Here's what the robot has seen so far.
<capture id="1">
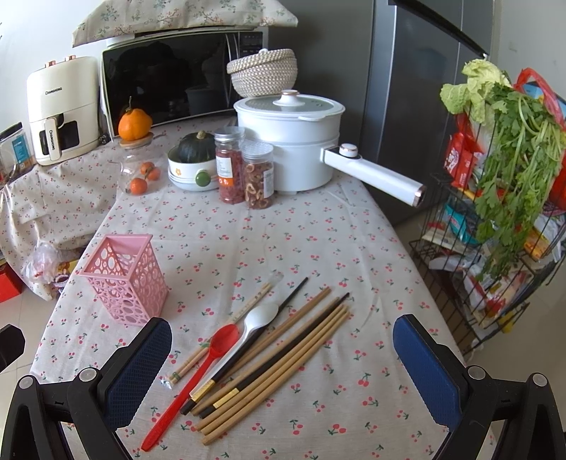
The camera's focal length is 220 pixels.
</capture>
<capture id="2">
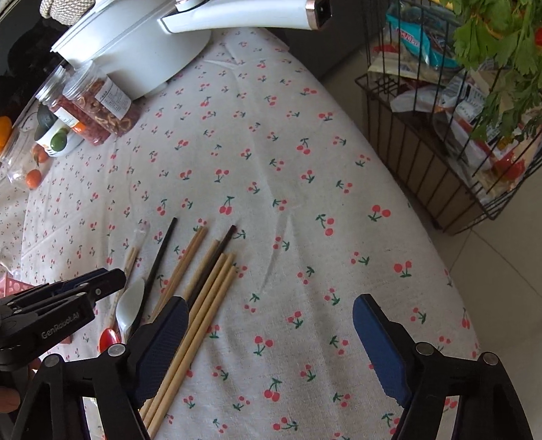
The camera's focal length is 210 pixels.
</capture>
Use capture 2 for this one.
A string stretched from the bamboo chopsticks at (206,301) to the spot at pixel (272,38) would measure 36.8 centimetres.
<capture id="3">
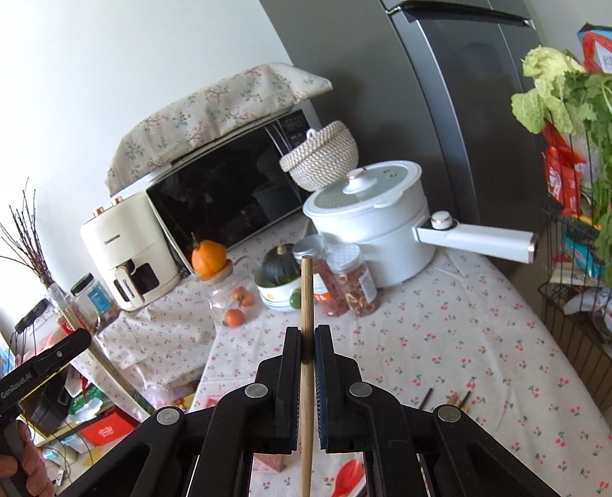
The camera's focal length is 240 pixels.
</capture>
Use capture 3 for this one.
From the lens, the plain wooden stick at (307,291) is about 13.7 centimetres away.
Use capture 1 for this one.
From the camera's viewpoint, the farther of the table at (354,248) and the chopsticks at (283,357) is the table.
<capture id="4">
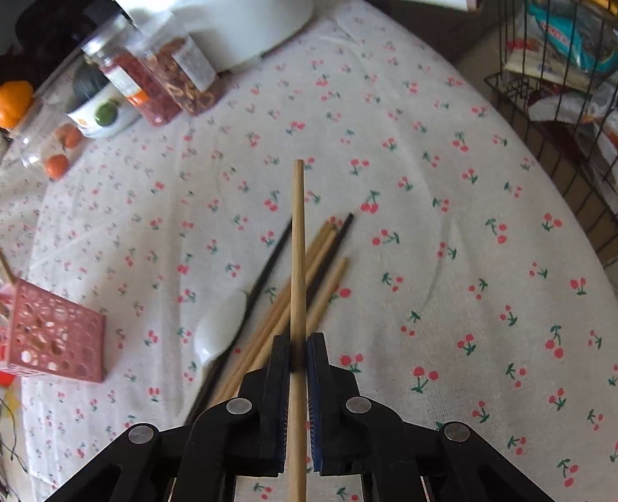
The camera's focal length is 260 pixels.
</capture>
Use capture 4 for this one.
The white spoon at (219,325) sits 19.5 centimetres from the camera.
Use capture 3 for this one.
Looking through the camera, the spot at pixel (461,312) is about 39.8 centimetres away.
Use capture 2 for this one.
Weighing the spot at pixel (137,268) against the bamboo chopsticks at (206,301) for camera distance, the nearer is the bamboo chopsticks at (206,301).
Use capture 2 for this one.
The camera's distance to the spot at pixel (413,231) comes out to 16.6 centimetres.
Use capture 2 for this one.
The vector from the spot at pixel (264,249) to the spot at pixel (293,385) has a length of 10.5 centimetres.
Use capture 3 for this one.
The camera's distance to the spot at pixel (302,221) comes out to 81.8 centimetres.
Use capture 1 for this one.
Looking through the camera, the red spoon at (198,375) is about 25.4 centimetres away.
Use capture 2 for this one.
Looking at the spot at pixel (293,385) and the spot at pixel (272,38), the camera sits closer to the spot at pixel (293,385).
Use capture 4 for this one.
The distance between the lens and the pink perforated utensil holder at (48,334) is 18.1 centimetres.
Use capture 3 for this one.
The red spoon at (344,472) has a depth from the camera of 25.8 centimetres.
